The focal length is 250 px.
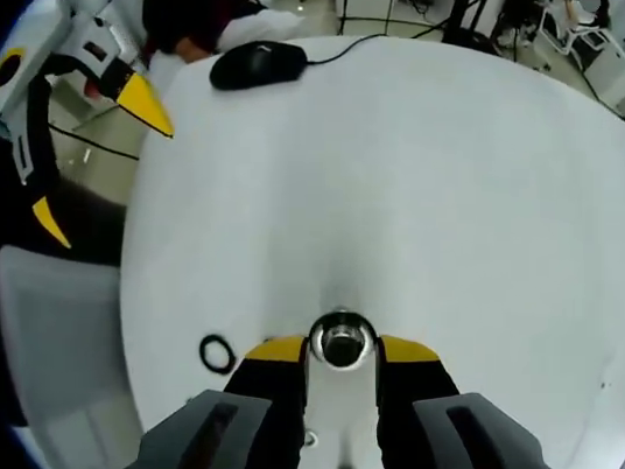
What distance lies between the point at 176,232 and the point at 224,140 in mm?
98

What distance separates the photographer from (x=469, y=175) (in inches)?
7.16

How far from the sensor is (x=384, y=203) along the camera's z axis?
7.33 inches

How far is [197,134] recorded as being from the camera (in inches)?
8.90

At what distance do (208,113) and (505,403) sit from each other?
418 millimetres

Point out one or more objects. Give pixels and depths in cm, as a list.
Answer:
- black mouse (260,61): 20.8 cm
- dark washer (217,352): 17.7 cm
- round large washer (342,338): 11.2 cm

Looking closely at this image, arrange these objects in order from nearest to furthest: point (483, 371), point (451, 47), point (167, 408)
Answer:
1. point (483, 371)
2. point (167, 408)
3. point (451, 47)

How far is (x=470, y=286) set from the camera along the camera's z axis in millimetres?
163

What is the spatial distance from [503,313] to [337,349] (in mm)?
152

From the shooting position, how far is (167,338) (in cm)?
18.5

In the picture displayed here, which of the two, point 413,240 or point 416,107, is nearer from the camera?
point 413,240

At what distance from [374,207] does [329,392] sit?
148 mm

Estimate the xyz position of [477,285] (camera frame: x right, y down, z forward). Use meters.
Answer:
(0.130, 0.041, 0.162)

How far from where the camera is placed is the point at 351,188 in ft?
0.63

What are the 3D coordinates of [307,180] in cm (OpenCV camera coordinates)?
(-0.5, -4.4, 19.8)

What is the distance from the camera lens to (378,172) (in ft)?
0.63

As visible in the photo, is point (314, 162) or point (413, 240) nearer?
point (413, 240)

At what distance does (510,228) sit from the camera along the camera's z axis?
0.548 feet
